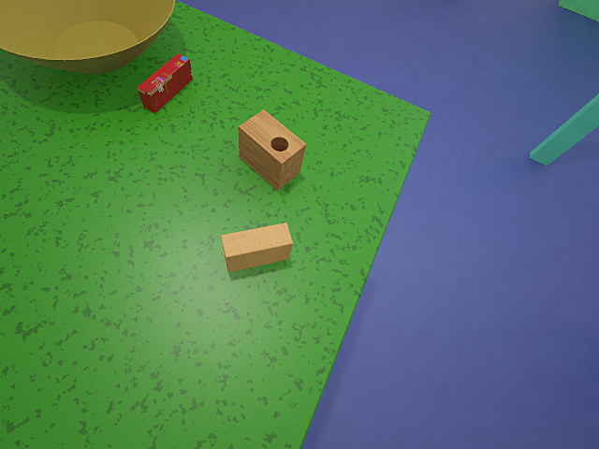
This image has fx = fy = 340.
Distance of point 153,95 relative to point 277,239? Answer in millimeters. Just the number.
247

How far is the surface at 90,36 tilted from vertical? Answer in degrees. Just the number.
90

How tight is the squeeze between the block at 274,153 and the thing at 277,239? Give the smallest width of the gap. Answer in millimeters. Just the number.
65

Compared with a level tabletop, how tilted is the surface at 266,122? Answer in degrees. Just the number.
0

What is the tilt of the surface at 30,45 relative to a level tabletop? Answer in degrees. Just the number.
45

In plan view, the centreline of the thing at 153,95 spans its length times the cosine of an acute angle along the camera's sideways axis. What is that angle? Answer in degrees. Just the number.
61

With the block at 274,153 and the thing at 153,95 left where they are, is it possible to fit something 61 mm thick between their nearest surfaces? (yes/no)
yes

